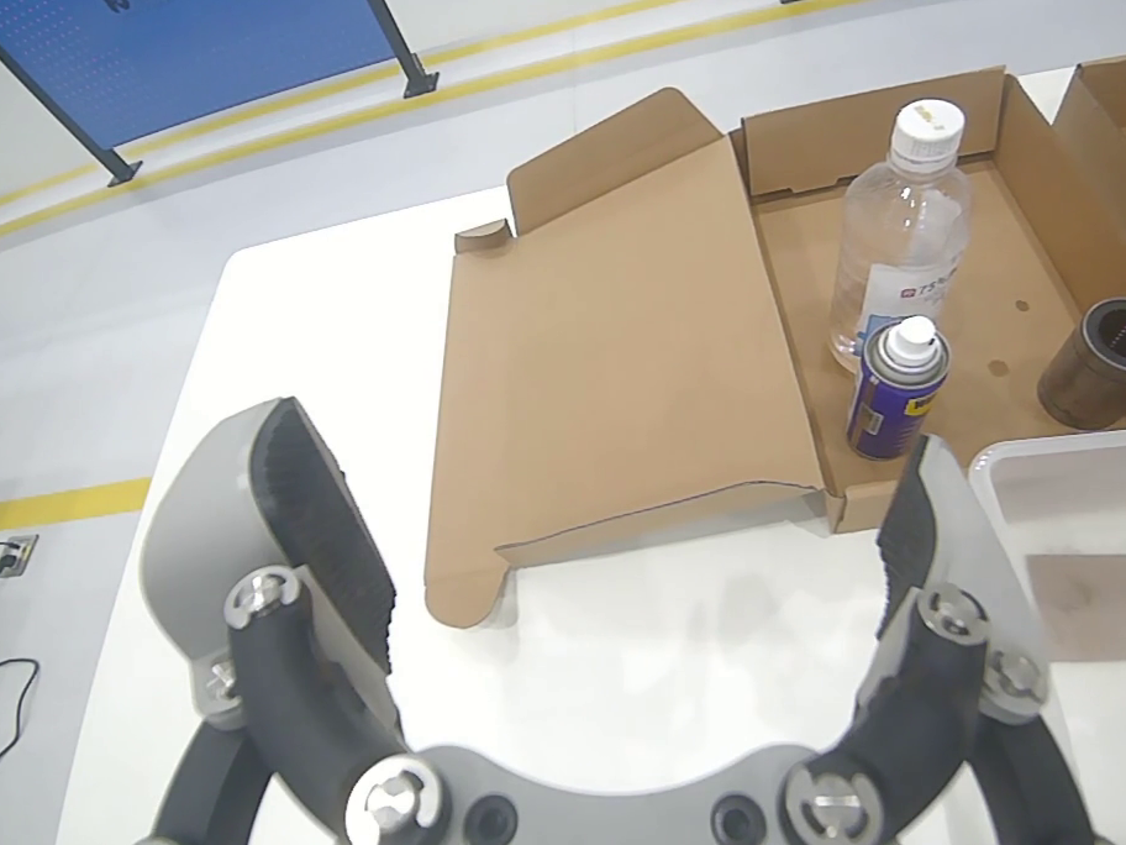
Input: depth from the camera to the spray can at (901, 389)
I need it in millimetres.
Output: Maybe 308 millimetres.
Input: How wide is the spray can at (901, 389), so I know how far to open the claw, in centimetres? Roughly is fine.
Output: My estimate is 4 centimetres.
